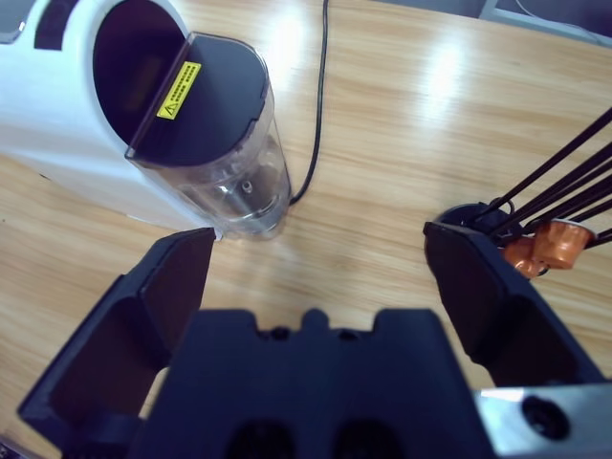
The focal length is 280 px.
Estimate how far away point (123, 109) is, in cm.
17.1
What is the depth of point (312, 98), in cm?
38.5
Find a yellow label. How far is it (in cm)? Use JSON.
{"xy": [189, 69], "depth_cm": 18.9}
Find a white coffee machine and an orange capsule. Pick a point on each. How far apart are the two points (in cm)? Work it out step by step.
White coffee machine: pixel (105, 76), depth ≈ 15.2 cm
Orange capsule: pixel (561, 239), depth ≈ 17.6 cm
Offset in the image plane ≈ 28.4 cm
Depth offset = 17.6 − 15.2 = 2.4 cm
Total distance = √(offset in the image plane² + depth offset²) = √(28.4² + 2.4²) = 28.5 cm
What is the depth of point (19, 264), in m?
0.340
